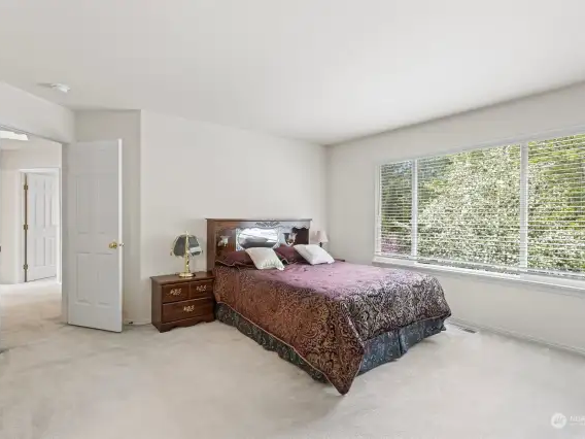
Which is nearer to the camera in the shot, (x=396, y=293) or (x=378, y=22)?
(x=378, y=22)

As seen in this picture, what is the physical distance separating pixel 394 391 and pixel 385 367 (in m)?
0.40

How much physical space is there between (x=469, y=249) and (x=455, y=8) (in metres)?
2.77

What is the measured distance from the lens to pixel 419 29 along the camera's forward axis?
2145 mm

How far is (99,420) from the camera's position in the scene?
201 centimetres

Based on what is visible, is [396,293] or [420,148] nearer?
[396,293]

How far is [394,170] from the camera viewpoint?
15.5 ft

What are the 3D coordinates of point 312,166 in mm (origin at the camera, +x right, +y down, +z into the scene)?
(338, -885, 5499)

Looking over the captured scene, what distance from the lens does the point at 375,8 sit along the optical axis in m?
1.93

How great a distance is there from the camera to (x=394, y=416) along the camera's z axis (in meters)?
2.06

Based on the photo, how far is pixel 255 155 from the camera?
189 inches

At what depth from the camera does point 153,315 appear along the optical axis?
377 cm

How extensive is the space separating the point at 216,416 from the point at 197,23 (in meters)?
2.47

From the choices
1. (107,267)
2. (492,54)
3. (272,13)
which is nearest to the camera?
(272,13)

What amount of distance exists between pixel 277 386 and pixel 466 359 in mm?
1709

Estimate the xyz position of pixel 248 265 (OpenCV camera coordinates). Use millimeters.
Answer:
(-529, 556, 4013)

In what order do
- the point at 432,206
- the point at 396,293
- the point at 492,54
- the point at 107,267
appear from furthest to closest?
the point at 432,206, the point at 107,267, the point at 396,293, the point at 492,54

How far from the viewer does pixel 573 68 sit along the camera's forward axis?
2.69m

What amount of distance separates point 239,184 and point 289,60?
2.31m

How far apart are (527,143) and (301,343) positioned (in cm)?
306

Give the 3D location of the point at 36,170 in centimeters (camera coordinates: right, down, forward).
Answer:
(-473, -91, 618)

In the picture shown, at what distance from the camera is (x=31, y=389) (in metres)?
2.38

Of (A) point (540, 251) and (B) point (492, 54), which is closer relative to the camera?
(B) point (492, 54)
